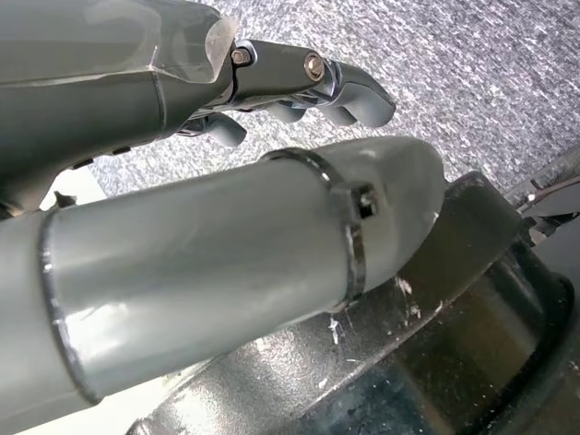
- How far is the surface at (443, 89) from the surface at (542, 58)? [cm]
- About 5.8 centimeters, straight-line.
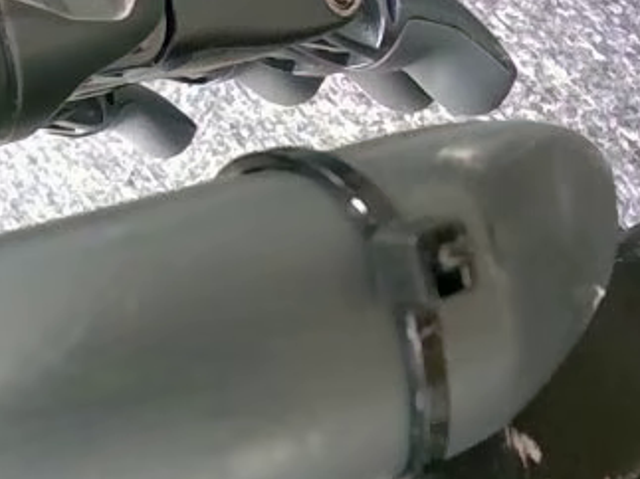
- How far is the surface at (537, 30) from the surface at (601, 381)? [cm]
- About 25.4 centimeters, straight-line.
